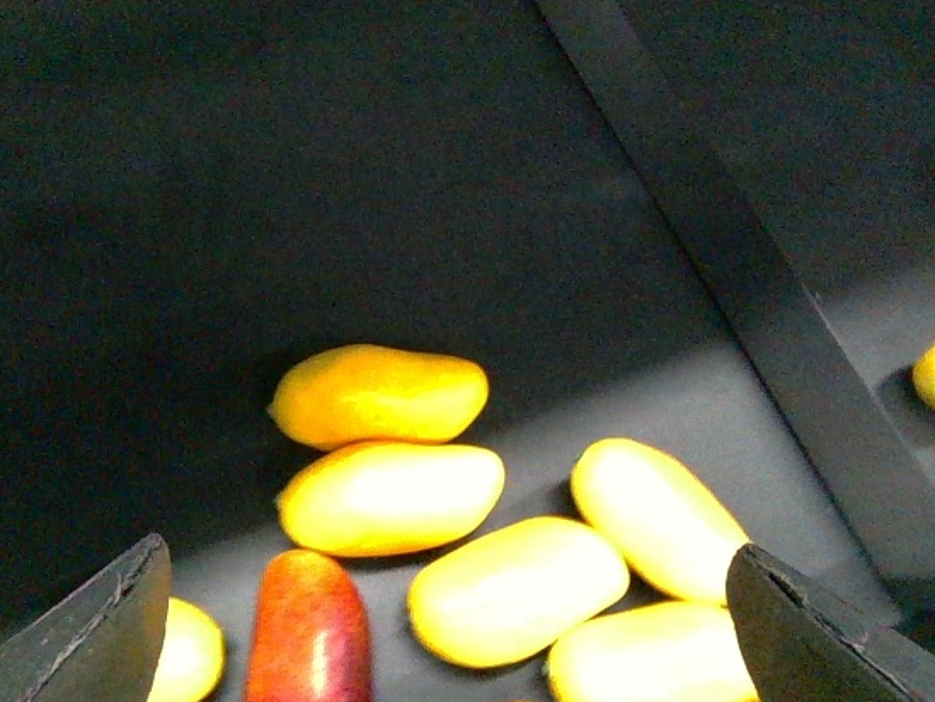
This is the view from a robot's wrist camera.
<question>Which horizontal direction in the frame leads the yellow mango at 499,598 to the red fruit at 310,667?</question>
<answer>left</answer>
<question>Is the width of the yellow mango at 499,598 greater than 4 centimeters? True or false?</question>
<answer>true</answer>
